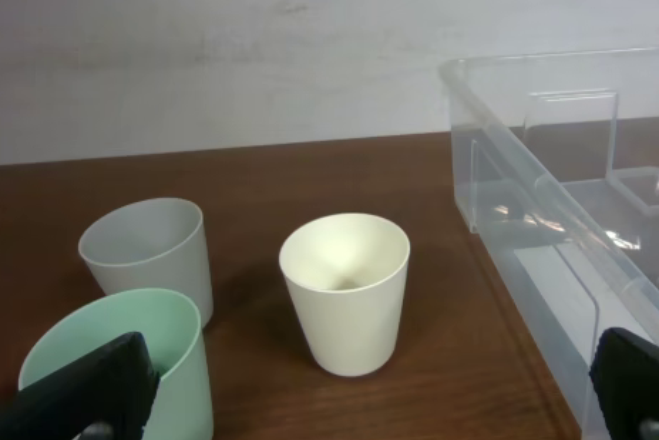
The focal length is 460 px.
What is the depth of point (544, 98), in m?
0.45
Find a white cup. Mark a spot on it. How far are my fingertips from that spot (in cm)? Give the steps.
Where the fingertips would meet: at (374, 355), depth ≈ 9.5 cm
White cup: at (343, 254), depth ≈ 31.5 cm
Ahead = object depth − fingertip depth = 31.5 − 9.5 = 22.0 cm
Right of the fingertips ≈ -2.3 cm
Down from the fingertips ≈ 0.9 cm
Distance = √(ahead² + right² + down²) = √(22.0² + (-2.3)² + 0.9²) = 22.1 cm
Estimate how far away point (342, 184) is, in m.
0.52
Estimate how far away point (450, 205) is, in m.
0.47
